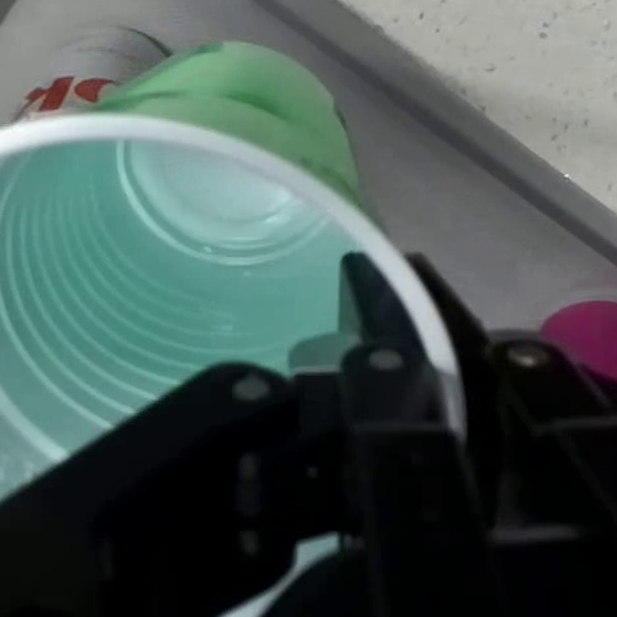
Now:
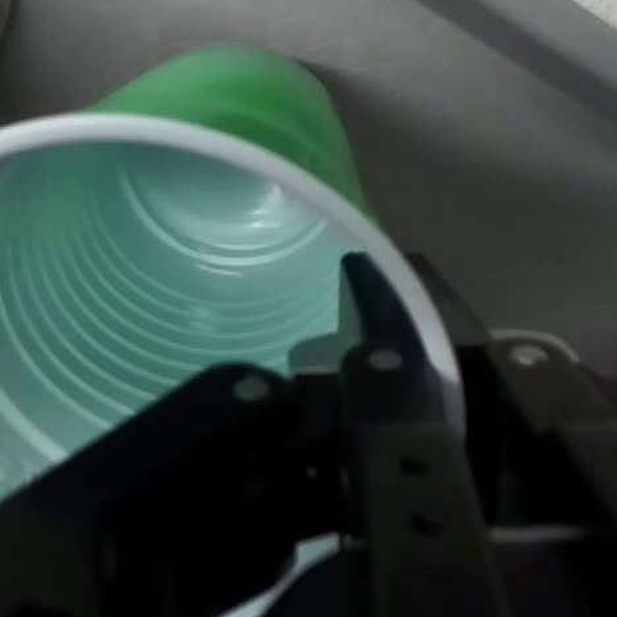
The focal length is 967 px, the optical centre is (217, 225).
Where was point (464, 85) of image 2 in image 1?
[450, 179]
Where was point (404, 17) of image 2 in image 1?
[417, 138]
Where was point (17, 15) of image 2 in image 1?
hidden
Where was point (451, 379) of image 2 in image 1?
on the gripper
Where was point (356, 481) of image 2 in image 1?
on the gripper
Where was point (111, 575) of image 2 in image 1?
on the gripper
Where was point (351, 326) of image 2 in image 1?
on the gripper
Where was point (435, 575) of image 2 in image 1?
on the gripper
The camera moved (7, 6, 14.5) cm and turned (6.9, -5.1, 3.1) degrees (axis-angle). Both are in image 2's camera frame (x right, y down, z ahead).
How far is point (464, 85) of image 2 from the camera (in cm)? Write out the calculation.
Match in image 1: (450, 179)
Lens distortion: small
Without the rotation = (450, 179) rotated by (-6.9, 5.1, -3.1) degrees = (544, 281)
Shift in y = 281 − 85 = 196 px
Pixels from centre = 281 − 225 = 56 px
Depth = (focal length × move down − pixels from centre × move ahead) / shift = (967 × 6 − 56 × 14.5) / 196 = (5802 − 812) / 196 = 4990 / 196 = 25.5 cm
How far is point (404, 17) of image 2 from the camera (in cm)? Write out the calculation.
Match in image 1: (417, 138)
Lens distortion: small
Without the rotation = (417, 138) rotated by (-6.9, 5.1, -3.1) degrees = (506, 241)
Shift in y = 241 − 17 = 224 px
Pixels from centre = 241 − 225 = 16 px
Depth = (focal length × move down − pixels from centre × move ahead) / shift = (967 × 6 − 16 × 14.5) / 224 = (5802 − 232) / 224 = 5570 / 224 = 24.9 cm
